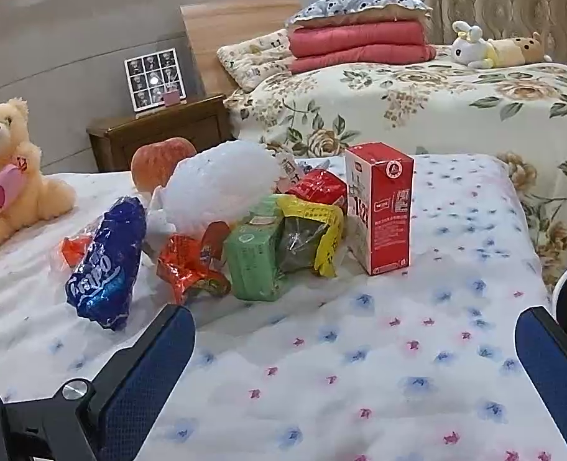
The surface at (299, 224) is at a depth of 266mm.
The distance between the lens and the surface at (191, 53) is 1615mm.
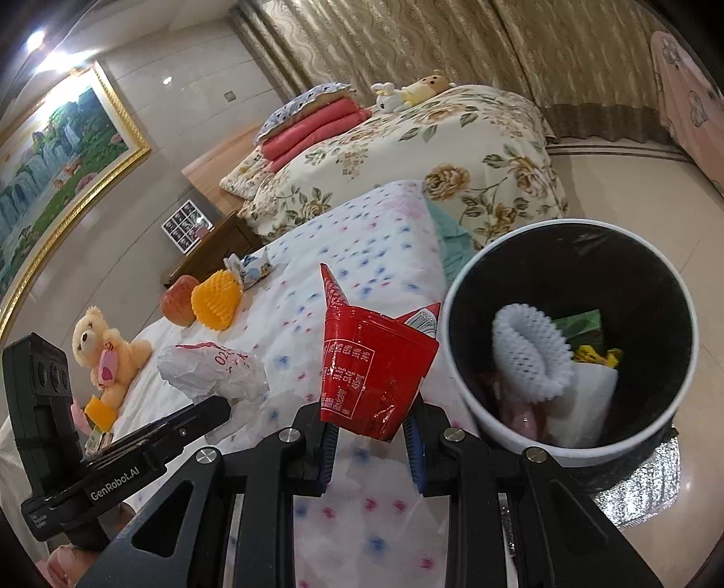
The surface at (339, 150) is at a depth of 959mm.
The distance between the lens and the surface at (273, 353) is 241mm.
